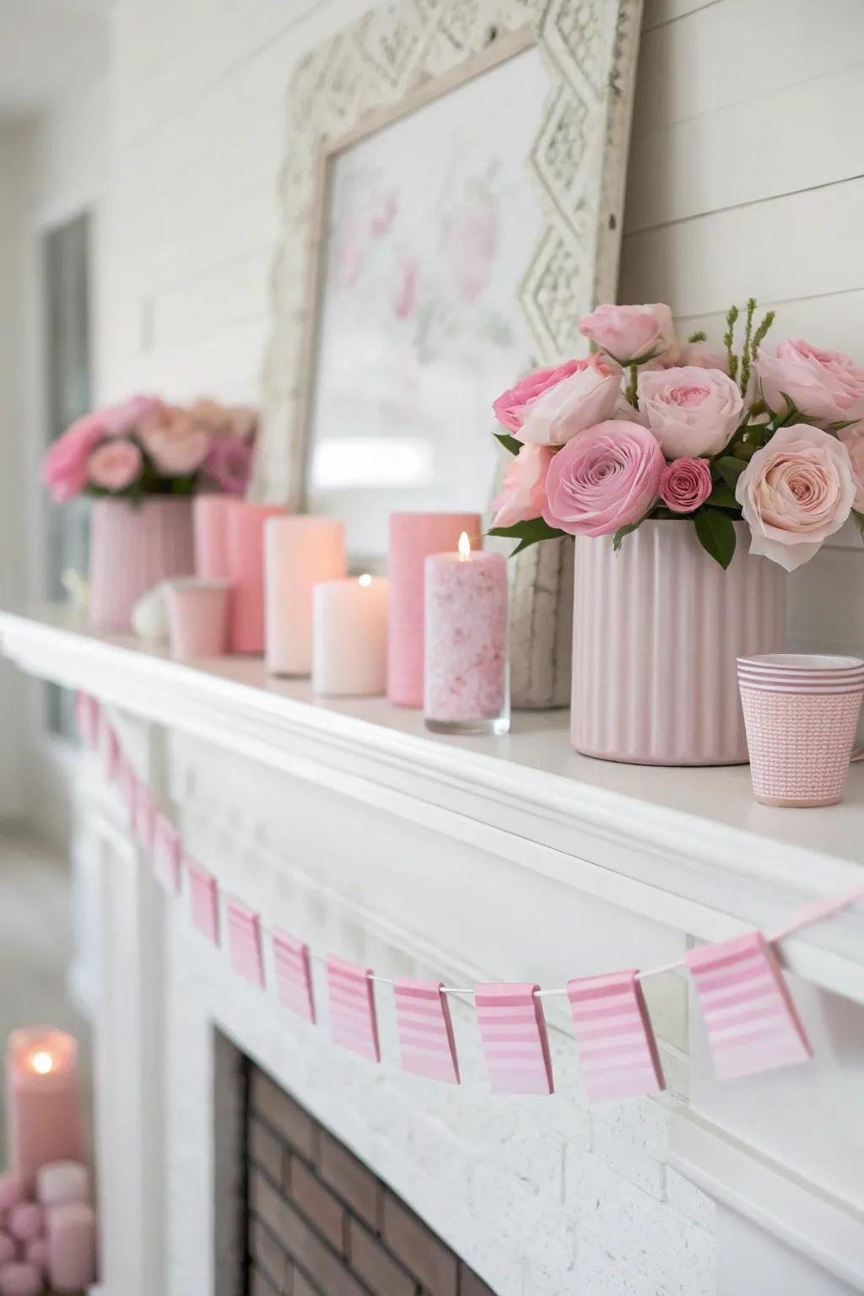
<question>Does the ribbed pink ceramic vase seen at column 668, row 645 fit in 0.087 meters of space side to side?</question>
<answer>No.</answer>
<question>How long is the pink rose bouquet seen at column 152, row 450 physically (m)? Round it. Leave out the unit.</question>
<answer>0.2</answer>
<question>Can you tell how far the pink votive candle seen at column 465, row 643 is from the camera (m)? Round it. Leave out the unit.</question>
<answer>1.4</answer>
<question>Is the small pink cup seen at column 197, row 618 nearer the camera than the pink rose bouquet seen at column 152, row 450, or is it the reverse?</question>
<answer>small pink cup</answer>
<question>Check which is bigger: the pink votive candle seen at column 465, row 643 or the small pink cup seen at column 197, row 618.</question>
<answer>pink votive candle</answer>
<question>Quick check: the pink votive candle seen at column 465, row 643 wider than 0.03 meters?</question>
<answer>Yes.</answer>
